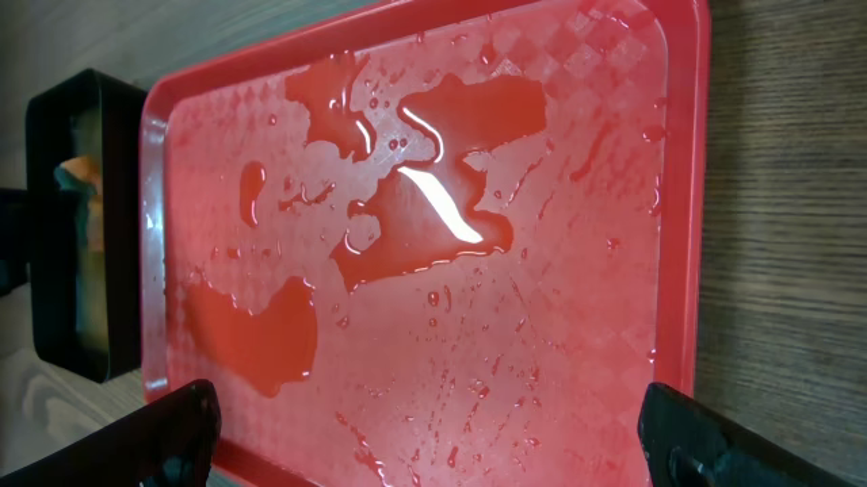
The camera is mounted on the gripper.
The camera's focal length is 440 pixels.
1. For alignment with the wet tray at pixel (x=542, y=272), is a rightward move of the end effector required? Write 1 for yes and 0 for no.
1
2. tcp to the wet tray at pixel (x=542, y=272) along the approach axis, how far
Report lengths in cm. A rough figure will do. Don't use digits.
Ten centimetres.
